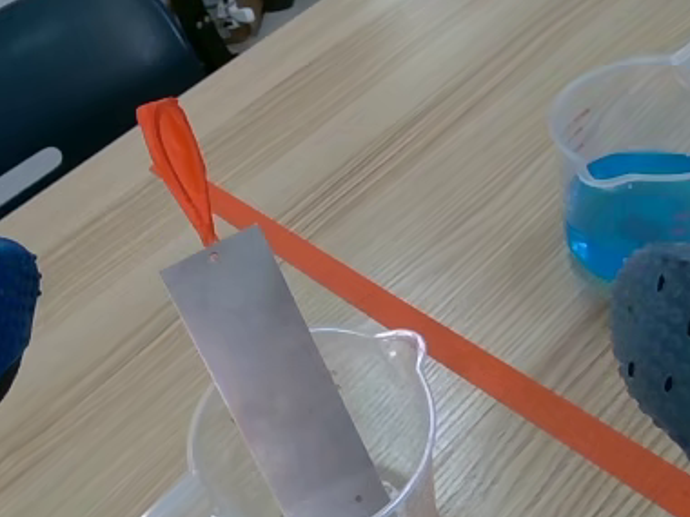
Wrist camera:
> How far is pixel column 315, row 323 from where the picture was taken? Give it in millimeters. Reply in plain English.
Pixel column 315, row 323 lies at roughly 410 mm from the camera.
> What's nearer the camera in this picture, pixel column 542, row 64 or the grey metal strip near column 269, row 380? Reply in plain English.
Checking pixel column 542, row 64 against the grey metal strip near column 269, row 380, the one with less depth is the grey metal strip near column 269, row 380.
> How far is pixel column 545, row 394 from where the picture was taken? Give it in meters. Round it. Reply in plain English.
From the lens, pixel column 545, row 394 is about 0.35 m away.
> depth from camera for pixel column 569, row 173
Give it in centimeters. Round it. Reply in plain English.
Seen from the camera, pixel column 569, row 173 lies at a depth of 35 cm.
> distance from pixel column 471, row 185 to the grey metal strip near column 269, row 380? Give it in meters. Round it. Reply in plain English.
The 3D distance between pixel column 471, row 185 and the grey metal strip near column 269, row 380 comes to 0.23 m.
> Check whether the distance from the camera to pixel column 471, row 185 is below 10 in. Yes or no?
No.
